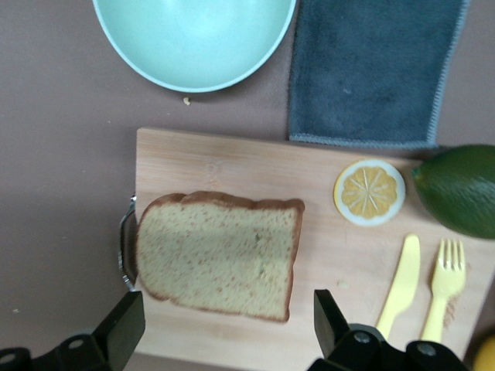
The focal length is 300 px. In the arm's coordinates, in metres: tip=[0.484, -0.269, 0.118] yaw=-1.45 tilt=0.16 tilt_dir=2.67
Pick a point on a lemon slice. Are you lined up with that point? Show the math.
Lemon slice: at (370, 187)
Where the gripper would land: (245, 227)
Offset right in the picture: about 0.105 m
Offset up in the picture: about 0.034 m
Picture right, in the arm's axes = (cos(yaw), sin(yaw)) = (cos(-1.45), sin(-1.45)) = (0.121, -0.993)
Picture up, in the arm's axes = (-sin(yaw), cos(yaw)) = (0.993, 0.121)
Move = offset right * picture right + offset up * picture up = 0.105 * (0.121, -0.993) + 0.034 * (0.993, 0.121) = (0.046, -0.100) m
New position = tip + move = (0.484, -0.269) + (0.046, -0.100) = (0.530, -0.369) m
Length of the move = sqrt(0.046^2 + (-0.100)^2) = 0.110 m
Lined up (within 0.02 m)? 0.110 >= 0.02, so no
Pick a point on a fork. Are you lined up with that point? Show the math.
Fork: at (449, 276)
Where the gripper would land: (245, 227)
Offset right in the picture: about 0.181 m
Offset up in the picture: about -0.047 m
Picture right, in the arm's axes = (cos(yaw), sin(yaw)) = (cos(-1.45), sin(-1.45)) = (0.121, -0.993)
Picture up, in the arm's axes = (-sin(yaw), cos(yaw)) = (0.993, 0.121)
Move = offset right * picture right + offset up * picture up = 0.181 * (0.121, -0.993) + (-0.047) * (0.993, 0.121) = (-0.025, -0.185) m
New position = tip + move = (0.484, -0.269) + (-0.025, -0.185) = (0.459, -0.454) m
Length of the move = sqrt((-0.025)^2 + (-0.185)^2) = 0.187 m
Lined up (within 0.02 m)? 0.187 >= 0.02, so no
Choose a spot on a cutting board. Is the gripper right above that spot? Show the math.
Cutting board: at (348, 259)
Where the gripper would land: (245, 227)
Offset right in the picture: about 0.092 m
Offset up in the picture: about -0.035 m
Picture right, in the arm's axes = (cos(yaw), sin(yaw)) = (cos(-1.45), sin(-1.45)) = (0.121, -0.993)
Picture up, in the arm's axes = (-sin(yaw), cos(yaw)) = (0.993, 0.121)
Move = offset right * picture right + offset up * picture up = 0.092 * (0.121, -0.993) + (-0.035) * (0.993, 0.121) = (-0.024, -0.096) m
New position = tip + move = (0.484, -0.269) + (-0.024, -0.096) = (0.460, -0.365) m
Length of the move = sqrt((-0.024)^2 + (-0.096)^2) = 0.099 m
Lined up (within 0.02 m)? 0.099 >= 0.02, so no
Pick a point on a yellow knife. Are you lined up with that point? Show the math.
Yellow knife: at (401, 294)
Where the gripper would land: (245, 227)
Offset right in the picture: about 0.143 m
Offset up in the picture: about -0.070 m
Picture right, in the arm's axes = (cos(yaw), sin(yaw)) = (cos(-1.45), sin(-1.45)) = (0.121, -0.993)
Picture up, in the arm's axes = (-sin(yaw), cos(yaw)) = (0.993, 0.121)
Move = offset right * picture right + offset up * picture up = 0.143 * (0.121, -0.993) + (-0.070) * (0.993, 0.121) = (-0.052, -0.150) m
New position = tip + move = (0.484, -0.269) + (-0.052, -0.150) = (0.432, -0.419) m
Length of the move = sqrt((-0.052)^2 + (-0.150)^2) = 0.159 m
Lined up (within 0.02 m)? 0.159 >= 0.02, so no
